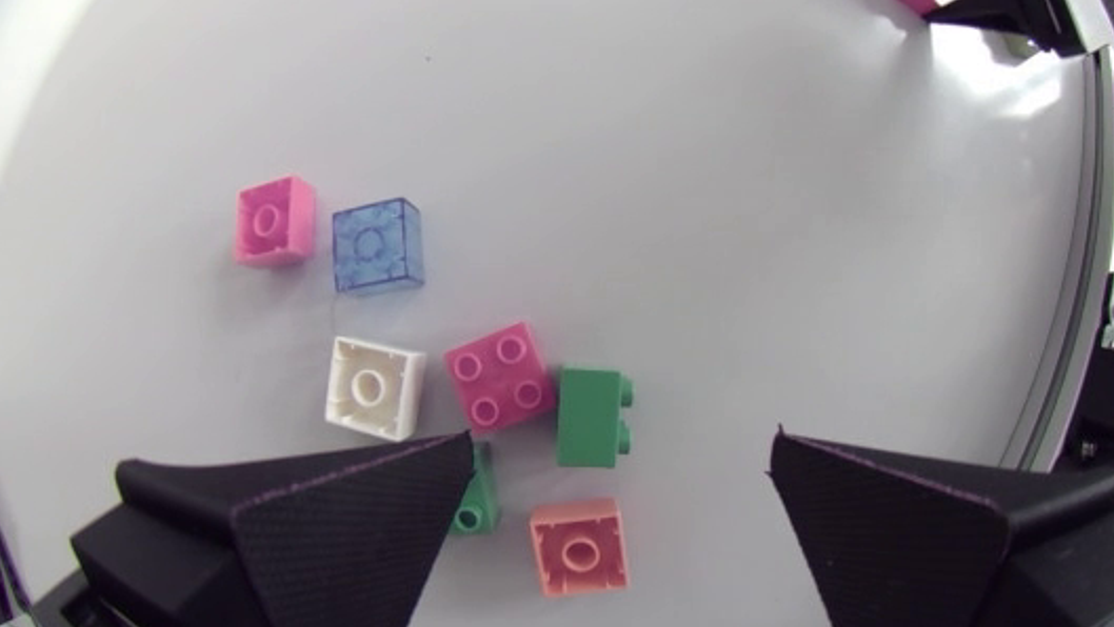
Distance, the pink four-stud brick at pixel (500, 379) to the white brick at pixel (373, 386)?
50mm
I'm about to grab the green brick at pixel (590, 417). How wide is it?
20mm
Give me the depth of the green brick at pixel (590, 417).
146mm
How far from the salmon brick at pixel (578, 548) is the small pink brick at pixel (276, 219)?
170mm
Can you estimate how long the green brick at pixel (590, 417) is?
31mm
